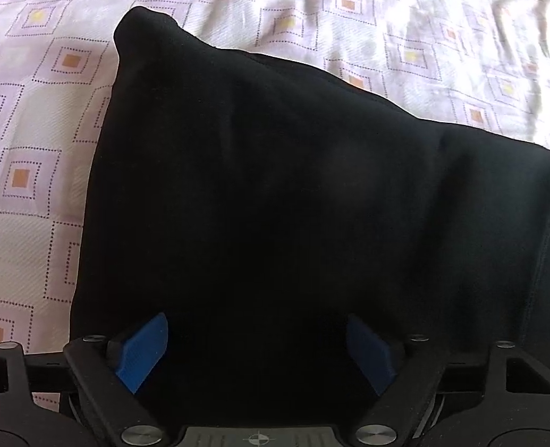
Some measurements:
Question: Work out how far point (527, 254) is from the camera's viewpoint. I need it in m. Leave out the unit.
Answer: 0.171

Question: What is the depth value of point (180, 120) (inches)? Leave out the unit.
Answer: 6.5

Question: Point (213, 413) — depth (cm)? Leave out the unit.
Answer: 14.2

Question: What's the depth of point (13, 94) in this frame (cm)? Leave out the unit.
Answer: 18.5

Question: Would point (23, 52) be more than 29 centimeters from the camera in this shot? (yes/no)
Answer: No.

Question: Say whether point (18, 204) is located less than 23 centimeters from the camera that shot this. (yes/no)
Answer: Yes.

